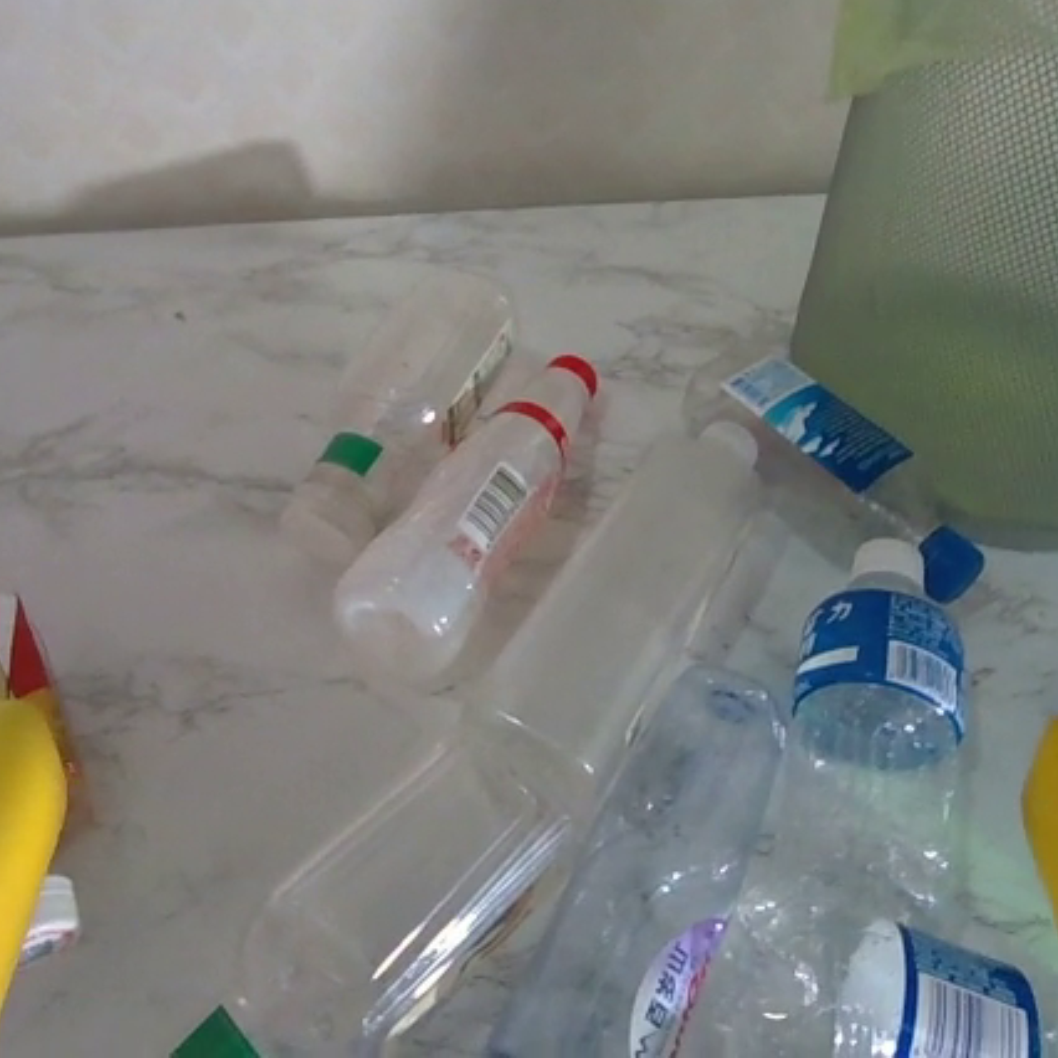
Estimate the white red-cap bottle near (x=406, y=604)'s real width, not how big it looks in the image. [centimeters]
Roughly 4.8 centimeters.
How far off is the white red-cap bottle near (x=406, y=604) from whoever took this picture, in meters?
Roughly 0.371 meters.
